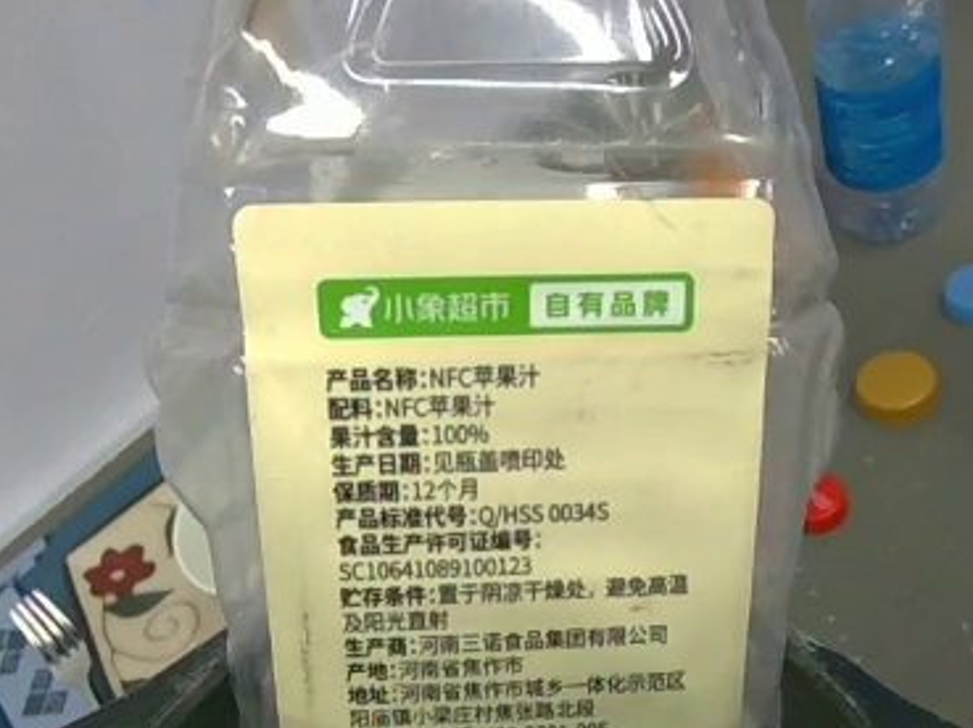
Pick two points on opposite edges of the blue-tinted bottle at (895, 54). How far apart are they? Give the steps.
Actual size ≈ 6.2 cm
Opposite edges: (814, 58), (943, 53)
Size in the image = √((943 - 814)² + (58 - 53)²) = 129 px
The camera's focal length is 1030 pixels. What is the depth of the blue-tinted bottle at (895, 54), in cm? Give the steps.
Depth = focal length · actual size / size in the image = 1030 · 6.2 / 129 = 49.5 cm
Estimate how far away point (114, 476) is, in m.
0.703
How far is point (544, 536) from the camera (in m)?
0.103
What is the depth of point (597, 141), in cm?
9.5
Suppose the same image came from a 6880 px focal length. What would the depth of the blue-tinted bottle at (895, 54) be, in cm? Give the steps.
Depth = focal length · actual size / size in the image = 6880 · 6.2 / 129 = 330.7 cm
